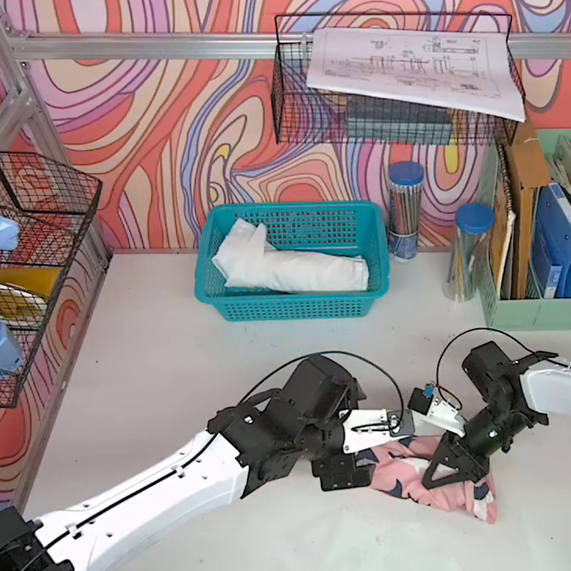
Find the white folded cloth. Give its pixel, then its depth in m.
(247, 258), 1.119 m
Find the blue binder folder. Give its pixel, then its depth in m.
(562, 244), 0.969 m
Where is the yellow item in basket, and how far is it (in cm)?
(21, 293), 71.6 cm
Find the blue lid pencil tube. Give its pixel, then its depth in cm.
(405, 200), 110.9 cm
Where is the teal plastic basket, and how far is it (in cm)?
(359, 228), 118.8 cm
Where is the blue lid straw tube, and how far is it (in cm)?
(468, 244), 104.5 cm
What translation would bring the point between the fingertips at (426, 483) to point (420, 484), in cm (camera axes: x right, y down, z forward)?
-1.1, -0.2, -1.0
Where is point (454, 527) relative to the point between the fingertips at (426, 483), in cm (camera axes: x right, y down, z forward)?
3.8, 5.8, -2.1
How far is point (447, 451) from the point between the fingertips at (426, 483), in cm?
7.6
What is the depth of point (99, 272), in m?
1.249
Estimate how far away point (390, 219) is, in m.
1.166
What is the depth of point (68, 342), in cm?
113.0
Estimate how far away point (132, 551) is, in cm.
47.1
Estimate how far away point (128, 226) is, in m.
1.213
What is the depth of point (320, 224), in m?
1.203
